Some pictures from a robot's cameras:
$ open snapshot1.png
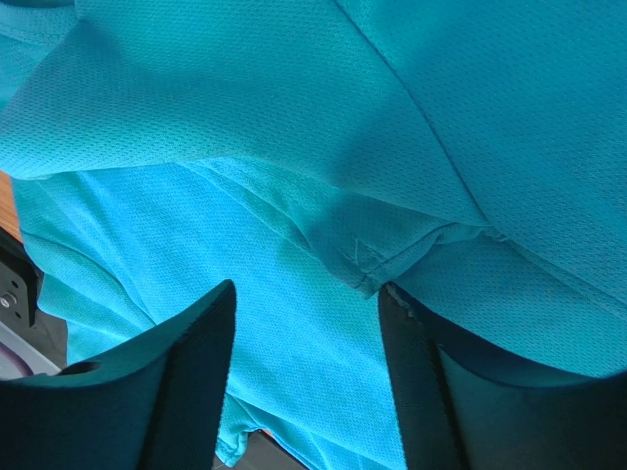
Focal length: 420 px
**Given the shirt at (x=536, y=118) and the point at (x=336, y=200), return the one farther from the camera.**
The point at (x=336, y=200) is further away.

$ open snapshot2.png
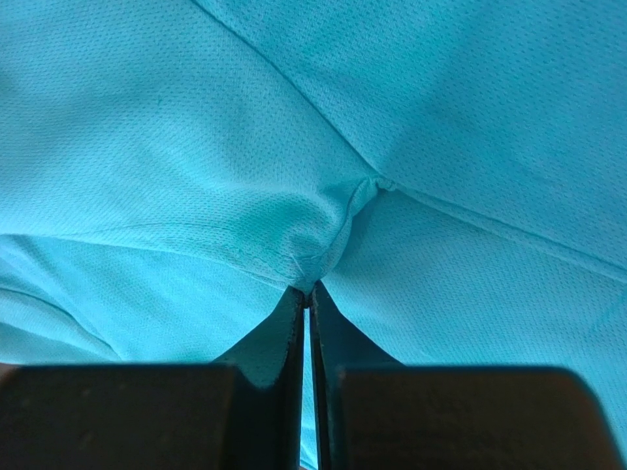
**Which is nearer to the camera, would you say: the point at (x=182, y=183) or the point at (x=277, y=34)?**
The point at (x=277, y=34), it seems.

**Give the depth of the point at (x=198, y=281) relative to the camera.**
I'd estimate 18.2 cm.

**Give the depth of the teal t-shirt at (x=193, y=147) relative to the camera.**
It's about 13.0 cm away.

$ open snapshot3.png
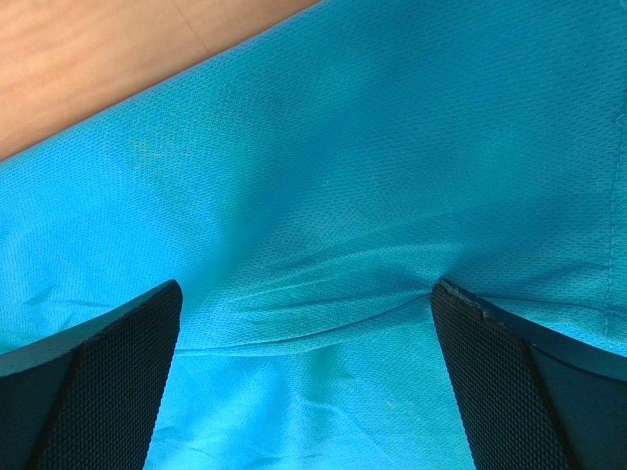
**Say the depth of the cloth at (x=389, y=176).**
The camera is 13.1 cm from the cloth at (x=389, y=176).

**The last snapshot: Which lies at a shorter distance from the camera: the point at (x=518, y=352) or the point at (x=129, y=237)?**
Closer: the point at (x=518, y=352)

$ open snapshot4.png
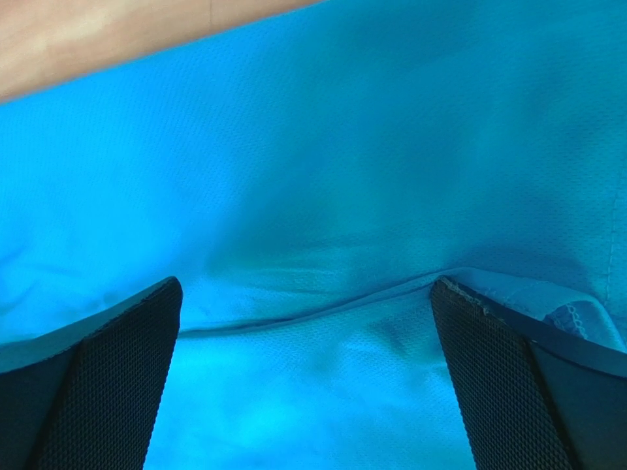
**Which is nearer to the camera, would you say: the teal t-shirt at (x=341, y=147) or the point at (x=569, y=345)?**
Closer: the point at (x=569, y=345)

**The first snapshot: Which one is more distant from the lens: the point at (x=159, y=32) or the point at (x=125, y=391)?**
The point at (x=159, y=32), it's more distant.

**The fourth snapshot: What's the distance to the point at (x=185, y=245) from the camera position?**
Estimated at 17.1 cm.

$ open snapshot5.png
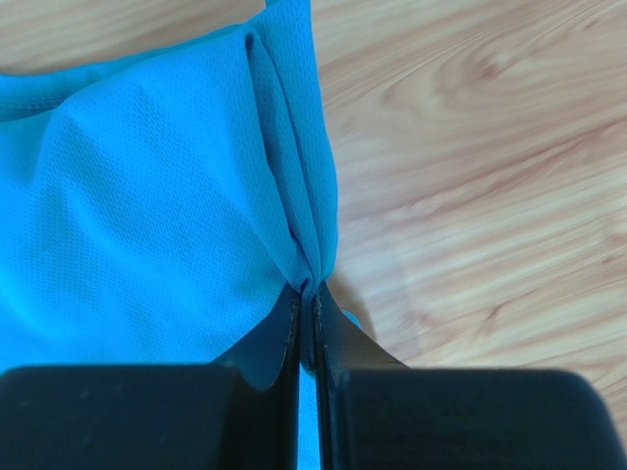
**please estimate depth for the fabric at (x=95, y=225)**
Depth: 16.6 cm.

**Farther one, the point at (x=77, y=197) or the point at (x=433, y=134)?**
I think the point at (x=433, y=134).

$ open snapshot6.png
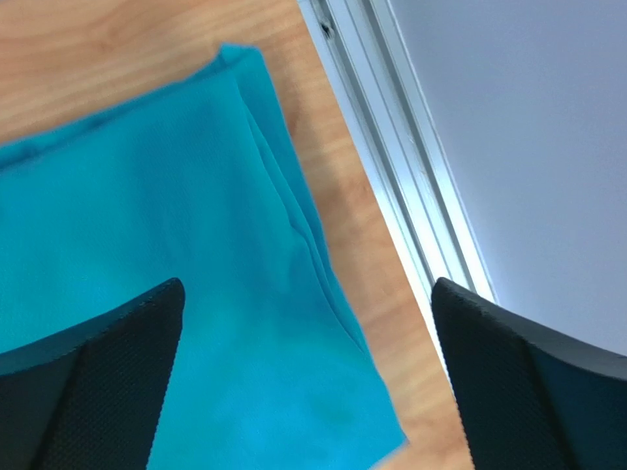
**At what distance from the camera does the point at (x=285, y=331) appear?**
Close to 20.3 cm.

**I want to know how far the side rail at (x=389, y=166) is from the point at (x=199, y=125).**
About 9.3 cm apart.

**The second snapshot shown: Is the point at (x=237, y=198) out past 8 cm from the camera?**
Yes

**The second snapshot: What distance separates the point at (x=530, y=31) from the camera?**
Looks like 9.8 cm.

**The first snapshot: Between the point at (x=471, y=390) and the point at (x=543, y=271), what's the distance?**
approx 7.4 cm

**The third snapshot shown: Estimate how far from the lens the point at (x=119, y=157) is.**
Close to 16.0 cm.

